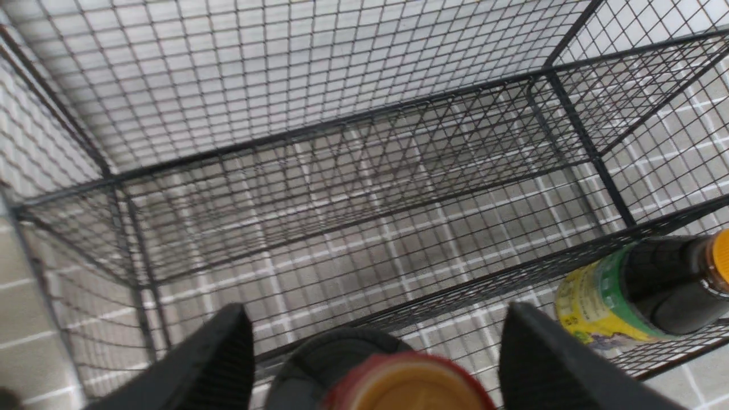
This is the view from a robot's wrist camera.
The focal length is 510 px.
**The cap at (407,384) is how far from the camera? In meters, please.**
0.087 meters

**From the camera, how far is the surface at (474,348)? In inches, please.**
15.3 inches

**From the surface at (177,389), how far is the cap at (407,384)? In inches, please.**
1.4 inches

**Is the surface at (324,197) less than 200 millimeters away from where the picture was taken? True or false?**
false

